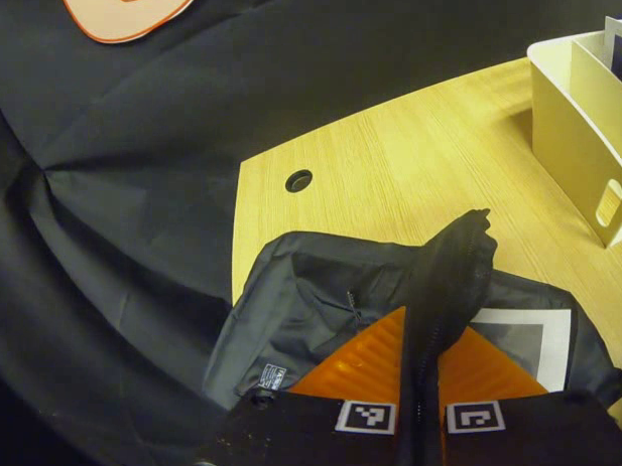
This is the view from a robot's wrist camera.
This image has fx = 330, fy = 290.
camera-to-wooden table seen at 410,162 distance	50.2 cm
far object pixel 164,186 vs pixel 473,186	pixel 164,186
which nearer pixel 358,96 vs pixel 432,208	pixel 432,208
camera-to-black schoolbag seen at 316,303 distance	35.7 cm
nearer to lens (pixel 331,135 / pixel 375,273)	pixel 375,273
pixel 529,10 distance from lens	36.5 cm
